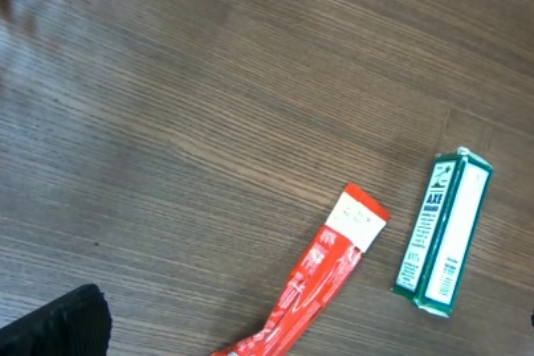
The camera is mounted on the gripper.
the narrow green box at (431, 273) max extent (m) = 0.099
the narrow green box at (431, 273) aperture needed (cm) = 3.5
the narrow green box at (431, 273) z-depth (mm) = 253
